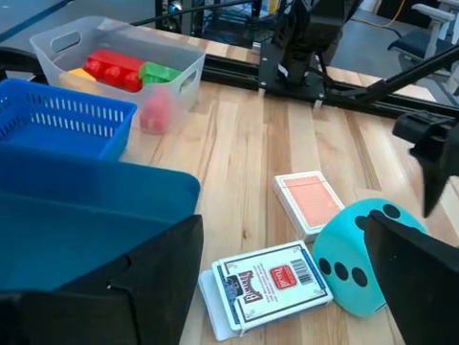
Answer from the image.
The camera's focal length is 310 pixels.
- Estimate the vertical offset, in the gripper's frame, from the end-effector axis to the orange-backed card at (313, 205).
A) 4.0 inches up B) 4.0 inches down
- B
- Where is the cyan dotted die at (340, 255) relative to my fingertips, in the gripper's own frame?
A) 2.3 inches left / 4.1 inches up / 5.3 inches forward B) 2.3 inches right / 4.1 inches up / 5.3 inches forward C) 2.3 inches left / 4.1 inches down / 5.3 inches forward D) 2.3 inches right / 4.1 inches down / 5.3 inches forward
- D
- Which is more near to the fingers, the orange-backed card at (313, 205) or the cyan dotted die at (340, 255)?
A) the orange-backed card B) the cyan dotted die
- B
